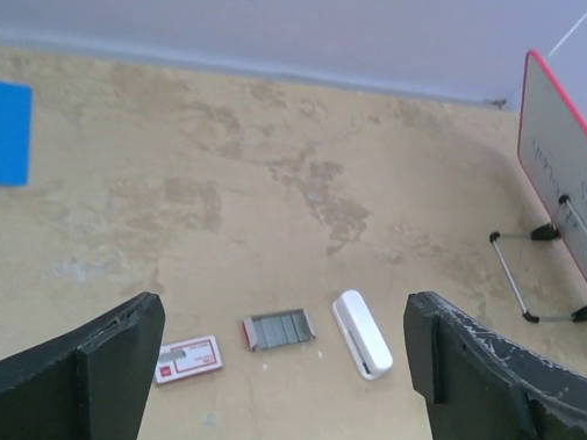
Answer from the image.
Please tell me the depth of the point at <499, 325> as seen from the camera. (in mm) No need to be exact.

714 mm

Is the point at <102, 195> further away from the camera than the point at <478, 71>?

no

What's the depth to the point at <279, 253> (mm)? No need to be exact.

653 mm

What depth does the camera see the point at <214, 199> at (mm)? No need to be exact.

665 mm

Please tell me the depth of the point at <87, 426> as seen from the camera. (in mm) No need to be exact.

99 mm

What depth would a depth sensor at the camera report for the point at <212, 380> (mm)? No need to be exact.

534 mm

